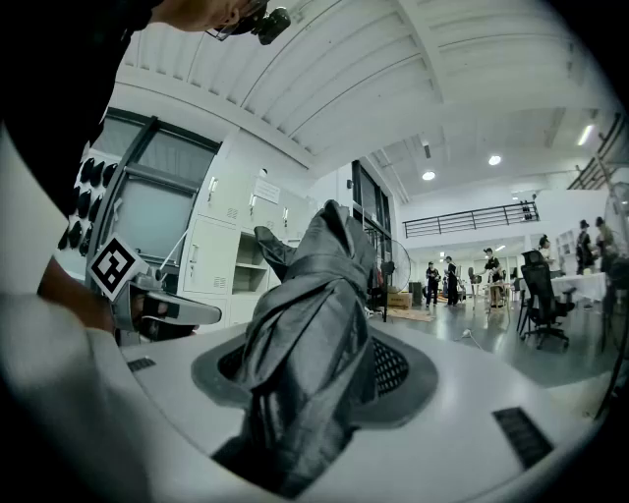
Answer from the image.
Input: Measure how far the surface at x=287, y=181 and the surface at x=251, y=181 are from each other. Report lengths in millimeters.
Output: 939
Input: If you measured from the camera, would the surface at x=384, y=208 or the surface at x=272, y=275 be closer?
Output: surface at x=272, y=275
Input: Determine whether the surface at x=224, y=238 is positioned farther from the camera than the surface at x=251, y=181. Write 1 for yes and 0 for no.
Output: 0
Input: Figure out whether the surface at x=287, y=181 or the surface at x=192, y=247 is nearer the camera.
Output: surface at x=192, y=247
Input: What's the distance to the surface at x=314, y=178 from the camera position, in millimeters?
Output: 2250
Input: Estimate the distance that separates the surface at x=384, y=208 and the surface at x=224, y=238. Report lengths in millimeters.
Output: 5855
